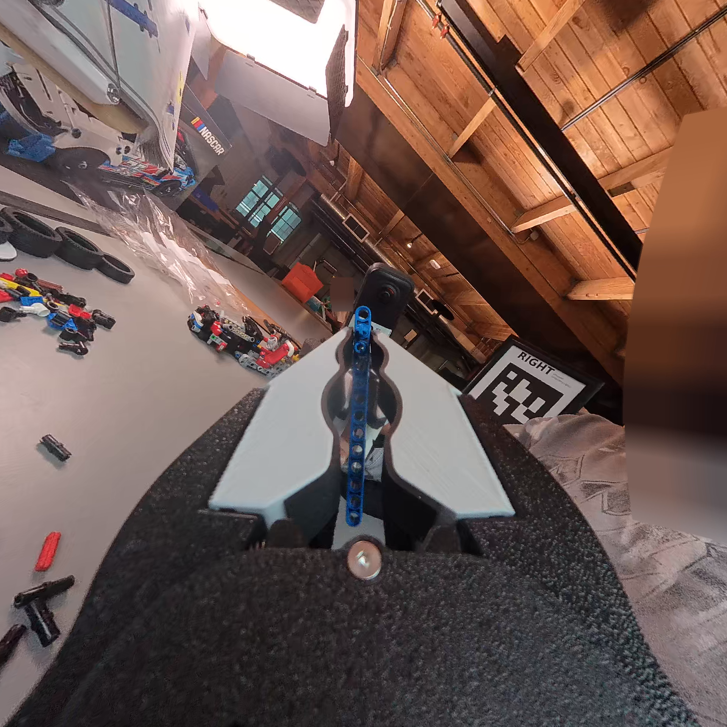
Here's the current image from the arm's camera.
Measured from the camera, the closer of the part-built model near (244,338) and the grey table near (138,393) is the grey table.
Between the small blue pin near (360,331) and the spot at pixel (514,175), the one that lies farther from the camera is the spot at pixel (514,175).
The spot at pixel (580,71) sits 2312 millimeters from the camera.
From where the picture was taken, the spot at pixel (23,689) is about 99 millimeters away.
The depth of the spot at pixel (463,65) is 2950 millimeters.
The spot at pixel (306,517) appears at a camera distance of 70 millimeters.
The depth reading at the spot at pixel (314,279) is 2980 millimeters.
